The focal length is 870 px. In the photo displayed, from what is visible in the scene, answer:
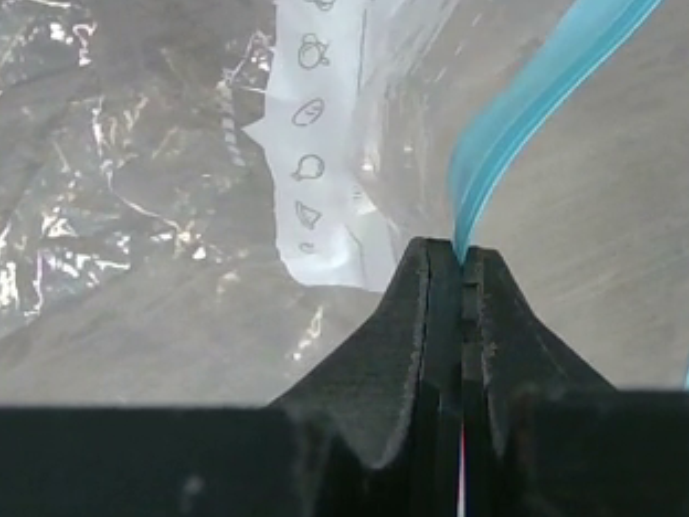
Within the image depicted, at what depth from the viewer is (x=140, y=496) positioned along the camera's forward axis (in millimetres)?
35

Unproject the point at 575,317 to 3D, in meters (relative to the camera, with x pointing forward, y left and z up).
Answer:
(0.363, -0.098, -0.025)

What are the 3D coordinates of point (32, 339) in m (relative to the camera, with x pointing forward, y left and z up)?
(0.308, 0.101, -0.025)

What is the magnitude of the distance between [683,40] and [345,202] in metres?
0.148

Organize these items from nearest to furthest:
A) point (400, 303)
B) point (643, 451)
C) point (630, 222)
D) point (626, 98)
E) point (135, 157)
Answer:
point (643, 451), point (400, 303), point (135, 157), point (626, 98), point (630, 222)

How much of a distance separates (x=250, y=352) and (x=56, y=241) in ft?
0.256

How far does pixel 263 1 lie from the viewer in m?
0.278

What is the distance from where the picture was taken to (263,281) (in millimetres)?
318

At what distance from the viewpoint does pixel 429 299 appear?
0.118m

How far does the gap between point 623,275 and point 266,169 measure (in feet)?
0.530

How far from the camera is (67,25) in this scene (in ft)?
0.883

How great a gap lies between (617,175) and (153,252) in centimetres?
17.9

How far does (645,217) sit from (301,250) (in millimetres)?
146

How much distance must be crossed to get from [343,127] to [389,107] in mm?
18

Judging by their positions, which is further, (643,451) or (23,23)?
(23,23)

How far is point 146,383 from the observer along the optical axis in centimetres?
32.5

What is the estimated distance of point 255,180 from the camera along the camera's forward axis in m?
0.302

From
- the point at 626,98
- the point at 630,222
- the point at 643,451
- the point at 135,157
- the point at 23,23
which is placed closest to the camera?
the point at 643,451

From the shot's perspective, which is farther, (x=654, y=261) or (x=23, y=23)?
(x=654, y=261)

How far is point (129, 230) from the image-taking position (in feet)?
0.983

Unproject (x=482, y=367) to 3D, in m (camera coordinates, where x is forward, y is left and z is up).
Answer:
(0.093, -0.015, -0.012)

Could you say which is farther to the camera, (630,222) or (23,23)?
(630,222)

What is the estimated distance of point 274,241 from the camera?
0.313 m
